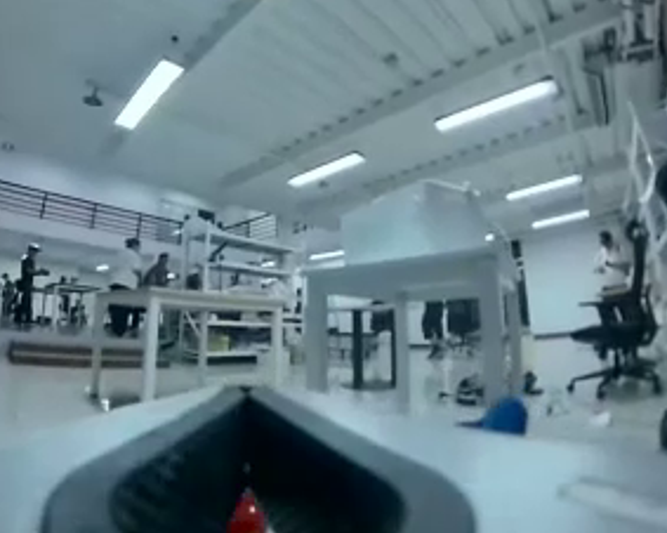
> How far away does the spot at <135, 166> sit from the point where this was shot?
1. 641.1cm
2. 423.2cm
2
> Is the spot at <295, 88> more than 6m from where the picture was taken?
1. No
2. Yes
1
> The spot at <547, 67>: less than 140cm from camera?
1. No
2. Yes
1
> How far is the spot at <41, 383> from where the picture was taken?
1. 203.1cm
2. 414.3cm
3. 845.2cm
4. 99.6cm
1
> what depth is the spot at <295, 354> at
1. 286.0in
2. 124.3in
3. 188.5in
3
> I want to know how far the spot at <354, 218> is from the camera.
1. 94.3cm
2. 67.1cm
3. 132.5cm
3
